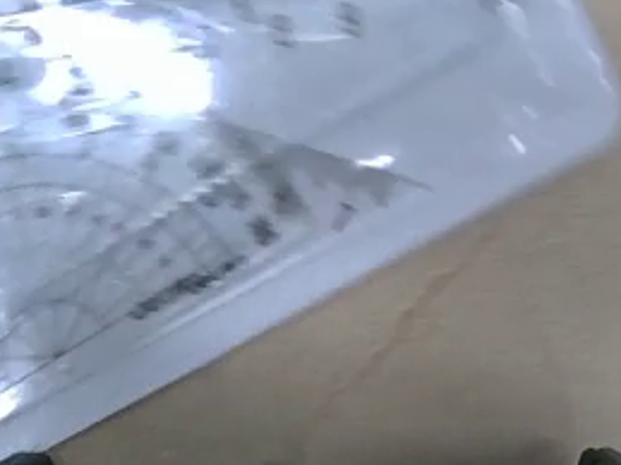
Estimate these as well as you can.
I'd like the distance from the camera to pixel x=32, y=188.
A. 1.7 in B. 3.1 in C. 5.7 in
C. 5.7 in

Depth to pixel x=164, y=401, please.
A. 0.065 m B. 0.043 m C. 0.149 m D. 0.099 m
C. 0.149 m

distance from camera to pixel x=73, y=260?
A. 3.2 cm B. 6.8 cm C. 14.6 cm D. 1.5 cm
C. 14.6 cm

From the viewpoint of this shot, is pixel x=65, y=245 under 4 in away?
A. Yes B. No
B. No

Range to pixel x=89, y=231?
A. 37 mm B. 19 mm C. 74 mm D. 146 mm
D. 146 mm

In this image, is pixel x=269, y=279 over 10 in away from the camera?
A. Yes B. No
B. No

